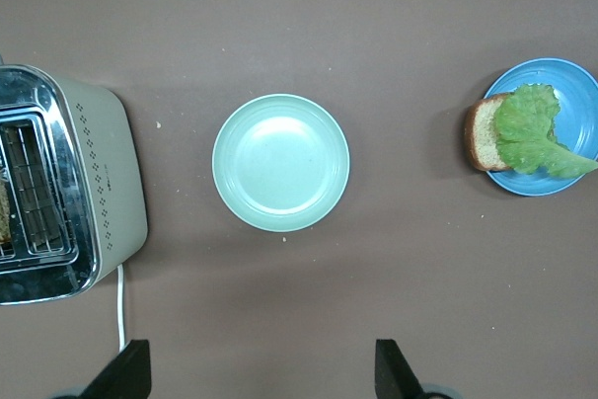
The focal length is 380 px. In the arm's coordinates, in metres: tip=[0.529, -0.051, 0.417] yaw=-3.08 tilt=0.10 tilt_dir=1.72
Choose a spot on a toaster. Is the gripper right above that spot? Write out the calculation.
Toaster: pixel (55, 134)
Where the gripper would land: (278, 191)
Gap right in the image ≈ -0.222 m
Gap up in the image ≈ 0.092 m
Image right, in the arm's axes = (cos(yaw), sin(yaw)) = (cos(-3.08), sin(-3.08)) = (-0.998, -0.062)
Image up, in the arm's axes = (-sin(yaw), cos(yaw)) = (0.062, -0.998)
Move = gap right · image right + gap up · image up = -0.222 · (-0.998, -0.062) + 0.092 · (0.062, -0.998) = (0.227, -0.078) m
Target = tip + move = (0.529, -0.051) + (0.227, -0.078) = (0.756, -0.129) m
Distance to move = √(0.227² + (-0.078)²) = 0.240 m
Lined up (within 0.02 m)? 0.240 ≥ 0.02, so no
